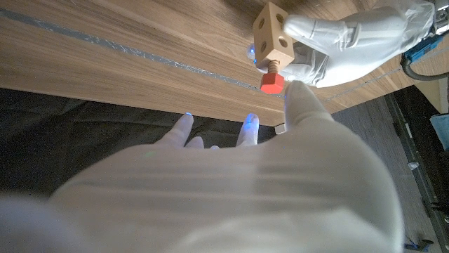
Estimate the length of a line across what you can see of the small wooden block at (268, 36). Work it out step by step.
Real size ≈ 3.6 cm
Endpoints: (254, 37), (287, 35)
Size in the image = √((287 - 254)² + (37 - 35)²) = 33 px
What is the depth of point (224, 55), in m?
0.355
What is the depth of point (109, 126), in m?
0.481
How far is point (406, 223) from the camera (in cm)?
132.4
